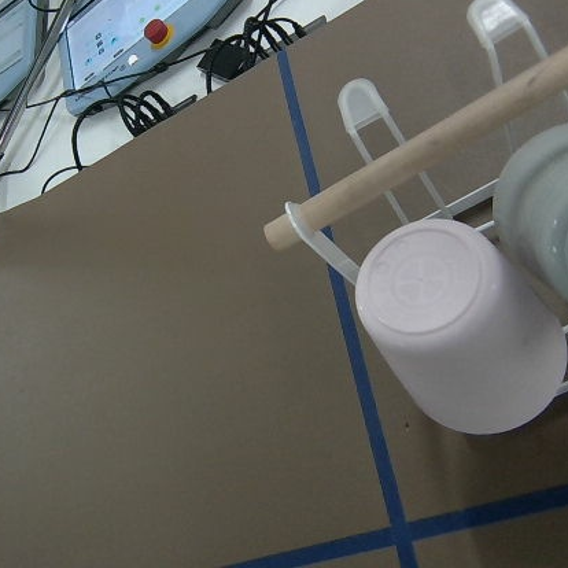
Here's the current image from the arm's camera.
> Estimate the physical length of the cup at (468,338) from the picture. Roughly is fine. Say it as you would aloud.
Nine centimetres.
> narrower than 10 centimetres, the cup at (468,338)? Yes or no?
Yes.
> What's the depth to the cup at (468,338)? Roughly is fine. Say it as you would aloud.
Twenty-three centimetres.
